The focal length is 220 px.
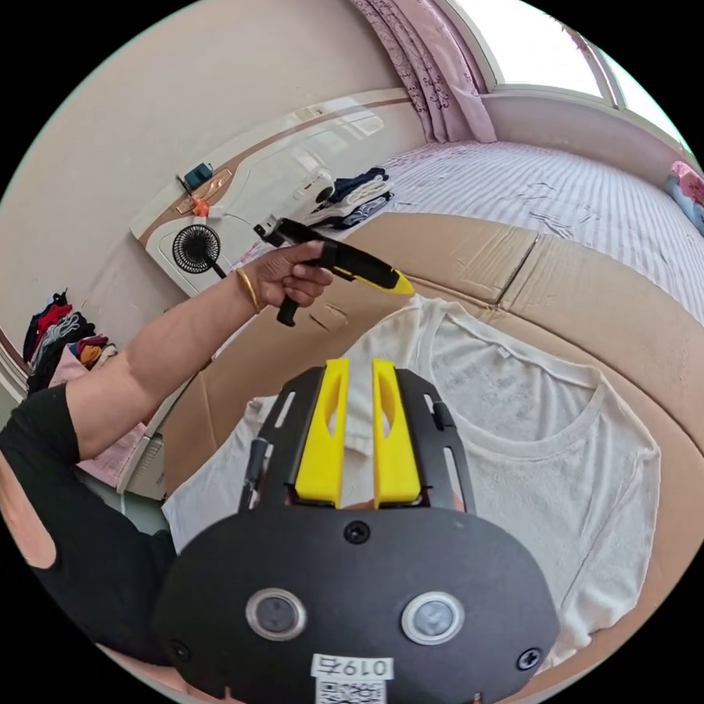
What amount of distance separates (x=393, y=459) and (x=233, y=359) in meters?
0.646

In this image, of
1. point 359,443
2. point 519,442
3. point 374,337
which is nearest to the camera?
point 519,442

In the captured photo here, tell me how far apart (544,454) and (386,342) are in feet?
0.951

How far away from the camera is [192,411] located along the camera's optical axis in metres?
0.556

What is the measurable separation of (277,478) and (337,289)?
0.551 meters

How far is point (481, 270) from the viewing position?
39.4 centimetres

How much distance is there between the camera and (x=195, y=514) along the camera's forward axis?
1.090 ft

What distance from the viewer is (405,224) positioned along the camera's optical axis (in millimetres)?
638

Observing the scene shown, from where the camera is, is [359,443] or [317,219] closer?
[359,443]

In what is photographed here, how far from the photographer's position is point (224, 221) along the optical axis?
39.32 inches

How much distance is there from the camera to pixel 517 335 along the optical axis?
289mm

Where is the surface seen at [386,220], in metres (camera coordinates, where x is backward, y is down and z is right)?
(-0.713, -0.470, 0.123)

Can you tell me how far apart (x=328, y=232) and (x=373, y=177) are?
0.321 metres

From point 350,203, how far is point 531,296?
762mm

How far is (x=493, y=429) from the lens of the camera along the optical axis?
23.1cm

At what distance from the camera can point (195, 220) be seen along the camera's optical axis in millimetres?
907

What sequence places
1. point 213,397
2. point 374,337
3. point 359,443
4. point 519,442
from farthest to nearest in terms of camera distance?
point 213,397, point 374,337, point 359,443, point 519,442

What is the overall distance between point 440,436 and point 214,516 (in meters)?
0.487

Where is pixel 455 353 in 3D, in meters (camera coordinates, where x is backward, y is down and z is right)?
(-0.316, 0.001, 0.159)

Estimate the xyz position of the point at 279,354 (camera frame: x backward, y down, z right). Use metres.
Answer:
(-0.512, 0.005, -0.173)

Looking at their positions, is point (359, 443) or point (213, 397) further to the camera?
point (213, 397)

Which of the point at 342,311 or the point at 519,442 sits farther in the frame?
the point at 342,311

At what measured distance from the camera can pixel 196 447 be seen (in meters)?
0.457
